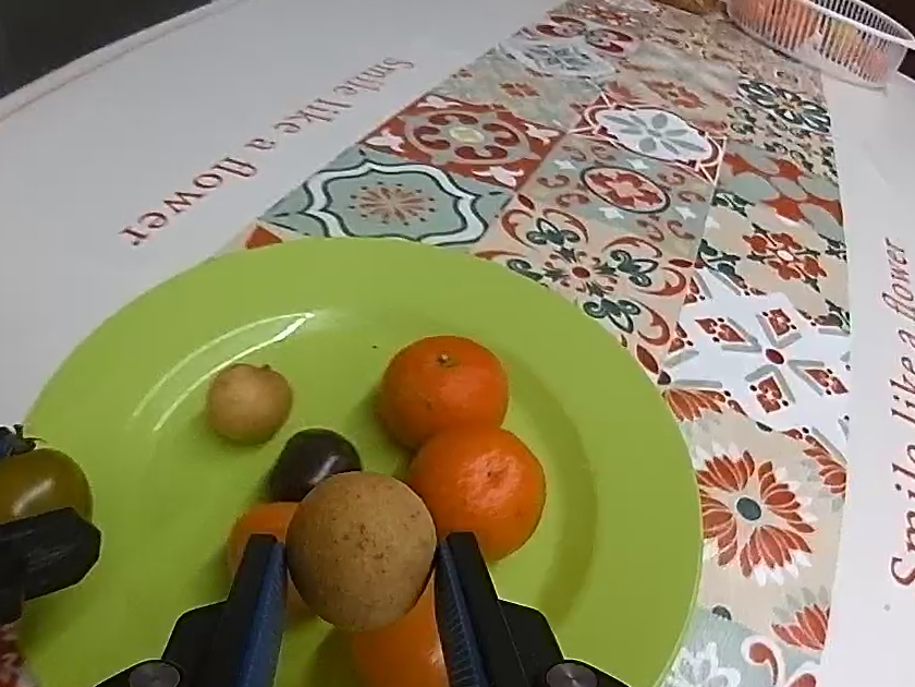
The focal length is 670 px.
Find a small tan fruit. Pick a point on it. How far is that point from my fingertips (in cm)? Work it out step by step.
Where the fingertips would meet: pixel (366, 556), depth ≈ 12.9 cm
Small tan fruit: pixel (249, 401), depth ≈ 21.1 cm
Forward = object depth − fingertip depth = 21.1 − 12.9 = 8.2 cm
Right of the fingertips ≈ -3.6 cm
Down from the fingertips ≈ -2.7 cm
Straight-line distance = √(forward² + right² + down²) = √(8.2² + (-3.6)² + (-2.7)²) = 9.4 cm
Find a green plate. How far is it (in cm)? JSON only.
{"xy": [612, 384], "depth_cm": 22.6}
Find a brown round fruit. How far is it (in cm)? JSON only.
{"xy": [362, 549], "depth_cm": 11.0}
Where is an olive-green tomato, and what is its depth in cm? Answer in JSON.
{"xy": [35, 484], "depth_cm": 14.0}
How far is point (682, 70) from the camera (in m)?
0.51
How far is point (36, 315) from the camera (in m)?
0.28
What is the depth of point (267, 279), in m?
0.26
